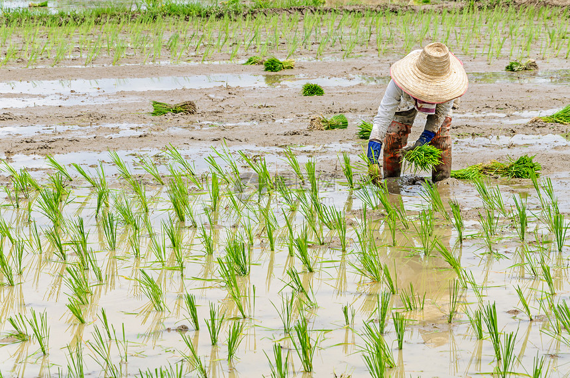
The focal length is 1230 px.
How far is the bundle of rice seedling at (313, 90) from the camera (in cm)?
1423.4
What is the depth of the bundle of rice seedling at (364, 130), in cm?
1062.5
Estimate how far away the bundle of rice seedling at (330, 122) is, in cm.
1139.1
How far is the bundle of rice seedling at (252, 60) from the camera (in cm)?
1835.9
